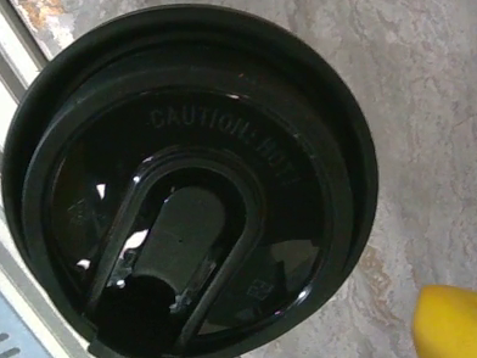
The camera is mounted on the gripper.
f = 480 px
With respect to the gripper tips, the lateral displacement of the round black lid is 1 mm to the left.
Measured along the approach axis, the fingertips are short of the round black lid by 14 mm.
